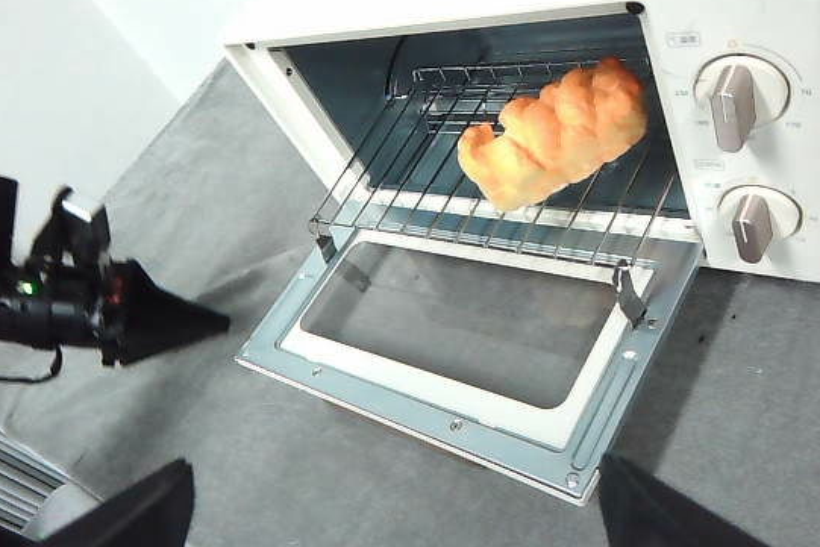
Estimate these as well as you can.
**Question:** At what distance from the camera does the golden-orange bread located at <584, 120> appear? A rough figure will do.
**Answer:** 36 centimeters

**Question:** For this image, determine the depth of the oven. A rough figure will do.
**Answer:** 47 centimeters

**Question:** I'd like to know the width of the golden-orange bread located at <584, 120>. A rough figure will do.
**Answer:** 5 centimeters

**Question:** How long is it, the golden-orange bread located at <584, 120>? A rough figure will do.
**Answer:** 10 centimeters

